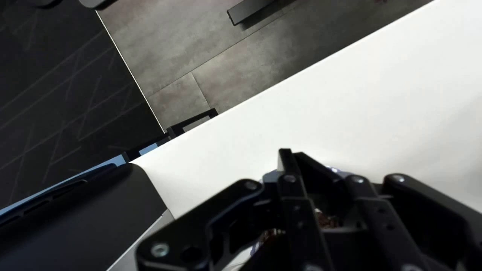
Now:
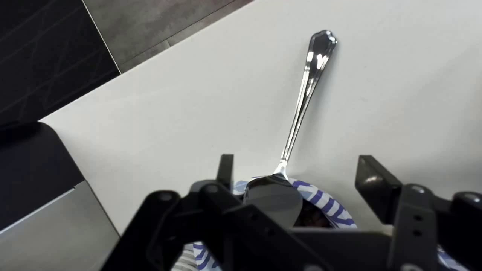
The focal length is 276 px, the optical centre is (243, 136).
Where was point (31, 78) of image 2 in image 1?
[66, 113]
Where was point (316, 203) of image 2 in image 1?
hidden
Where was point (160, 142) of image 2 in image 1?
[231, 175]
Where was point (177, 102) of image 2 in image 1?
[246, 144]
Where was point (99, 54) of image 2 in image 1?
[129, 88]
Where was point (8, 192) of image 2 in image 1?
[123, 222]
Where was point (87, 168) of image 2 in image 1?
[168, 198]
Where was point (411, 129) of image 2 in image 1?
[438, 158]
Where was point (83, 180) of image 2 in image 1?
[166, 208]
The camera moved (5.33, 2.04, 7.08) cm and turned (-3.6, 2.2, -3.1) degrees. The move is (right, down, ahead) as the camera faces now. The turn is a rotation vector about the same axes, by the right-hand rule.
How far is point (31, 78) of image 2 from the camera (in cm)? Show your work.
Match in image 1: (66, 113)
Lens distortion: small
With the camera's turn undone = (66, 113) rotated by (3.6, -2.2, 3.1) degrees = (51, 84)
Parallax in x = 51 - 31 = 20 px
Pixels from centre = 51 - 243 = -192 px
Depth = (focal length * move right - pixels from centre * move ahead) / parallax = (276 * 5.33 - (-192) * 7.08) / 20 = (1471.08 - (-1359.36)) / 20 = 2830.44 / 20 = 141.5 cm
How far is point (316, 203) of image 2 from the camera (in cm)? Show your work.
Match in image 1: hidden, so can't triangulate
Depth ~ 22.1 cm
